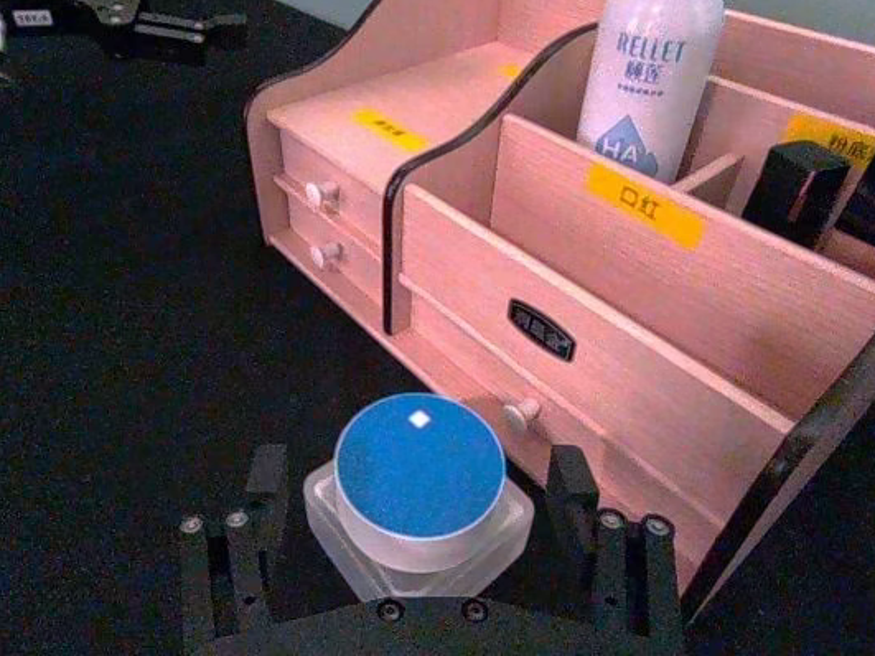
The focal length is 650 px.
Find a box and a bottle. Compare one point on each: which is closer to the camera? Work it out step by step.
Box: at (607, 312), depth ≈ 20.5 cm
Bottle: at (664, 38), depth ≈ 22.9 cm
Comparison: 20.5 < 22.9
Closer to the camera: box
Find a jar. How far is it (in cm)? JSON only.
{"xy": [417, 492], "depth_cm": 19.4}
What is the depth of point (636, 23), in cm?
23.2
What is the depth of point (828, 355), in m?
0.208
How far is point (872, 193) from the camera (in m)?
0.199
